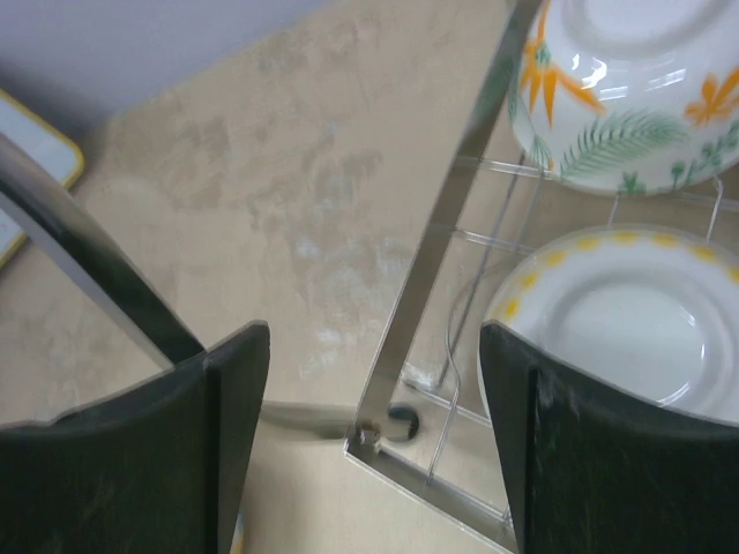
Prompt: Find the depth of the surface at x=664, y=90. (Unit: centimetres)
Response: around 16.7 centimetres

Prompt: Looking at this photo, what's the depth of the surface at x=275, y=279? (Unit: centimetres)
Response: around 35.0 centimetres

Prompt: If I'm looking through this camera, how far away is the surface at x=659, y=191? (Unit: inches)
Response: around 7.8 inches

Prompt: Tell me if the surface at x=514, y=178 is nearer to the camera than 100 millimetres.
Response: no

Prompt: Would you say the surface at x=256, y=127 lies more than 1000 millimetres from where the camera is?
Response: no

